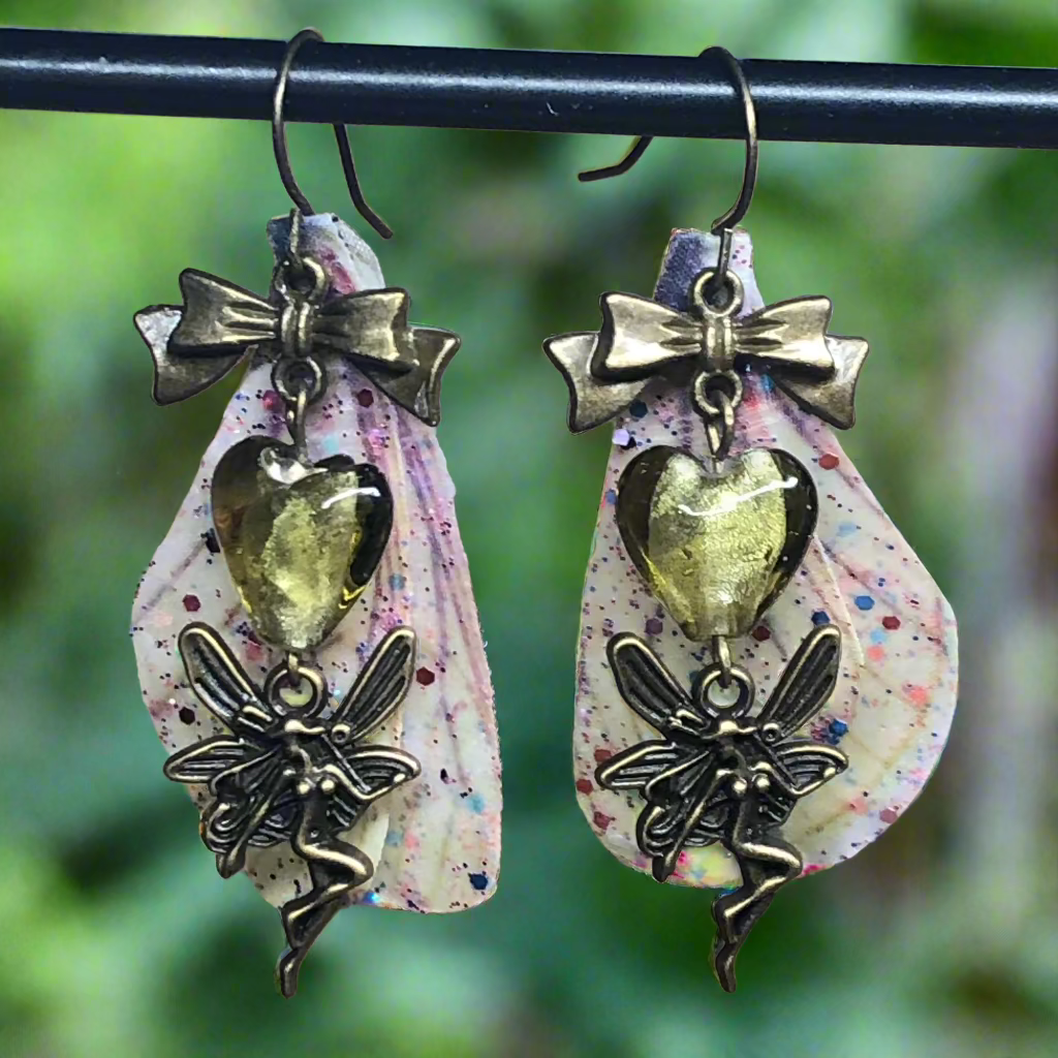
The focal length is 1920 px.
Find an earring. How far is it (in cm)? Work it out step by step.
Pixel: (303, 563)
Endpoints: (296, 37), (296, 985)
Apparent span = 985 − 37 = 948 px
Real span ≈ 7.4 cm
Depth = focal length × real span / apparent span = 1920 × 7.4 / 948 = 15.0 cm
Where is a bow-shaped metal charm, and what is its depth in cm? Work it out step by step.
Pixel: (294, 334)
Endpoints: (135, 323), (456, 349)
Apparent span = √((456 − 135)² + (349 − 323)²) = 322 px
Real span ≈ 2.5 cm
Depth = focal length × real span / apparent span = 1920 × 2.5 / 322 = 14.9 cm
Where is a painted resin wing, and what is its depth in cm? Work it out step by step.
Pixel: (402, 589)
Endpoints: (270, 224), (424, 907)
Apparent span = √((424 − 270)² + (907 − 224)²) = 700 px
Real span ≈ 5.6 cm
Depth = focal length × real span / apparent span = 1920 × 5.6 / 700 = 15.4 cm
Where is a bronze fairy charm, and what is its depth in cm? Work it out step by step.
Pixel: (296, 769)
Endpoints: (285, 664), (296, 988)
Apparent span = √((296 − 285)² + (988 − 664)²) = 324 px
Real span ≈ 2.5 cm
Depth = focal length × real span / apparent span = 1920 × 2.5 / 324 = 14.8 cm
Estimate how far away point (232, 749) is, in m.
0.148
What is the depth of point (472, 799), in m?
0.155
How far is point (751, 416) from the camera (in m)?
0.152
